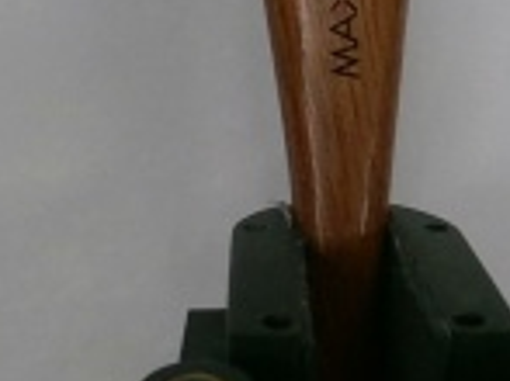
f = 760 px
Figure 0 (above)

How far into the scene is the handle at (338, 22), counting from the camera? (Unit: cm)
9.0
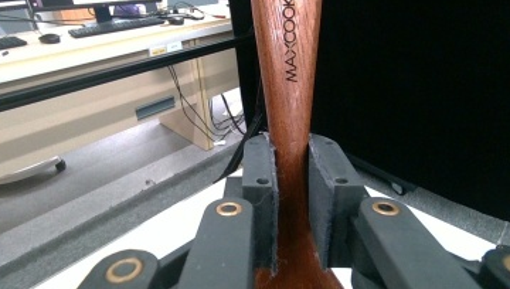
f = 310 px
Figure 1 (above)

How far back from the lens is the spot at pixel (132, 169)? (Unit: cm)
170.3
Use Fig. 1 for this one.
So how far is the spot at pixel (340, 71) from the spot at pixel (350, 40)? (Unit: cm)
13.1
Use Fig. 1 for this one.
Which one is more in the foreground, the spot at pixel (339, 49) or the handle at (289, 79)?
handle at (289, 79)
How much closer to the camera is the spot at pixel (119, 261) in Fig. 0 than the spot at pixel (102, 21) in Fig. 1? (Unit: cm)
141.8
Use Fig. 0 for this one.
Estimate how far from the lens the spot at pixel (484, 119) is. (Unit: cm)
14.1
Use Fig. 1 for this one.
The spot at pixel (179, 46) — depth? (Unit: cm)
144.0
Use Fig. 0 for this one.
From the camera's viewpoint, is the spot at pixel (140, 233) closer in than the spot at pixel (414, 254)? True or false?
False
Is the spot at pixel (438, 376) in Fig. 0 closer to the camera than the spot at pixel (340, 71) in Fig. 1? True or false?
True
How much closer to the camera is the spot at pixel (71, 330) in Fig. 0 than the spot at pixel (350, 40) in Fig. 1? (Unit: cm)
98.3
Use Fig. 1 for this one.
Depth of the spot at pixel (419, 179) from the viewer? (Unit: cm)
120.8
